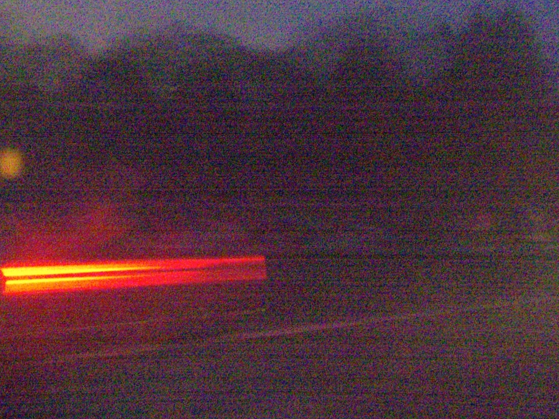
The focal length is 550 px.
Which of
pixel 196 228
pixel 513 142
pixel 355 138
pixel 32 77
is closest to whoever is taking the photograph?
pixel 196 228

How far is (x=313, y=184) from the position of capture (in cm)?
2256

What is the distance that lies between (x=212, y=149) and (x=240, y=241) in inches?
819

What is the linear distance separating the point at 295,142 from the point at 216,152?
3859 mm

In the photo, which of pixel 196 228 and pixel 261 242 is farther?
pixel 261 242

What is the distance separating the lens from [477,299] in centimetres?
904

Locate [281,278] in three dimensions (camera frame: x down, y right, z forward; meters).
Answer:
(0.48, 0.01, 4.02)

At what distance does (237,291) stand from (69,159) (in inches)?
931

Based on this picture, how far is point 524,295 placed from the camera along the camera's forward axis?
976cm

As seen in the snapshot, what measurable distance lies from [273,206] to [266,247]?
59.0ft

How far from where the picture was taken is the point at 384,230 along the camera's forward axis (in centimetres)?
2136

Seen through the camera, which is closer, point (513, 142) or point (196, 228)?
point (196, 228)

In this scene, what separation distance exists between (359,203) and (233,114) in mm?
8808

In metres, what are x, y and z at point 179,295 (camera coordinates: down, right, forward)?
(0.54, -0.66, 3.59)

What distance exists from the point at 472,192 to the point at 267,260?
2301cm

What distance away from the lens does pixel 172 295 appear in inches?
143

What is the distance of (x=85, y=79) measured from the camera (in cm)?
2859

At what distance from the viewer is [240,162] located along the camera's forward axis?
932 inches

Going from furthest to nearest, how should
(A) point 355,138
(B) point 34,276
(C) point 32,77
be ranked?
(C) point 32,77, (A) point 355,138, (B) point 34,276

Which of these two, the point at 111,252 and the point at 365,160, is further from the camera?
the point at 365,160

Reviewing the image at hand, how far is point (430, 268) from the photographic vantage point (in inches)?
917

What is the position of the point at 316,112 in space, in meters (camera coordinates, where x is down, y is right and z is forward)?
(-4.28, 1.70, 25.43)

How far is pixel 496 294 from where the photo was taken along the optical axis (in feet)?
30.4
